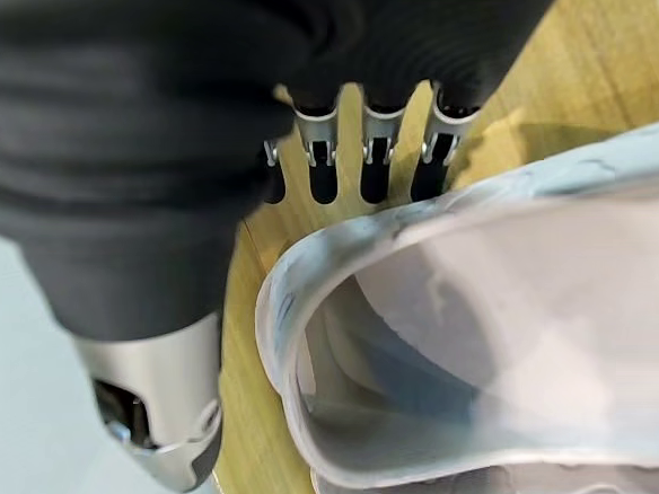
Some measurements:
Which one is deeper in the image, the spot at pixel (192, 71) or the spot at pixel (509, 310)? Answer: The spot at pixel (509, 310).
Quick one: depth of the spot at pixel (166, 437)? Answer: 7.2 cm.
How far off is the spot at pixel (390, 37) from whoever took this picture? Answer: 6.4 cm.
